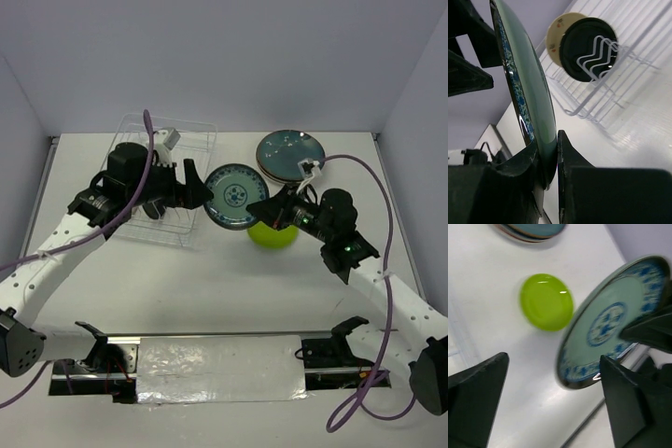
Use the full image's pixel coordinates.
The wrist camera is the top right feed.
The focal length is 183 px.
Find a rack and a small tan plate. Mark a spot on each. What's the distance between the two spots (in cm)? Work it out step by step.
Rack: pixel (626, 70), depth ~ 42.9 cm
Small tan plate: pixel (558, 32), depth ~ 49.3 cm
Difference across the image ~ 19.9 cm
Depth difference = 49.3 - 42.9 = 6.4 cm
Straight-line distance = sqrt(difference across the image**2 + depth difference**2) = sqrt(19.9**2 + 6.4**2) = 20.9 cm
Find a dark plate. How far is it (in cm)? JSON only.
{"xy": [586, 46], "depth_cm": 41.5}
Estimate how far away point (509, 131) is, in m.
0.705
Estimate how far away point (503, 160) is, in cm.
63.9
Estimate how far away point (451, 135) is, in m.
0.770
